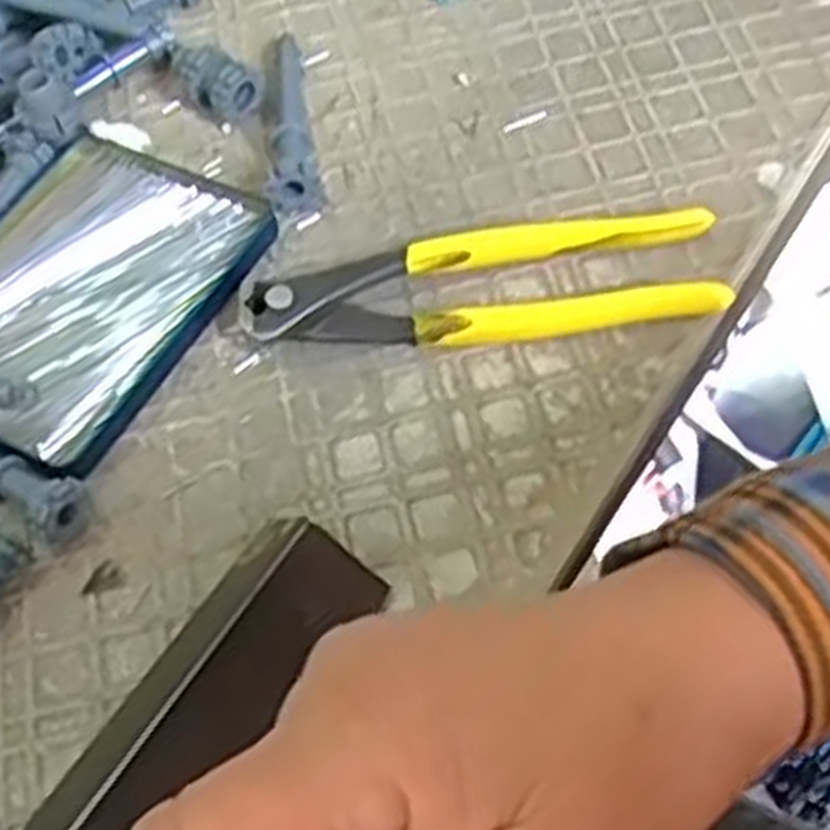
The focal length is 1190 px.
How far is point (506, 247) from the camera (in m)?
0.413
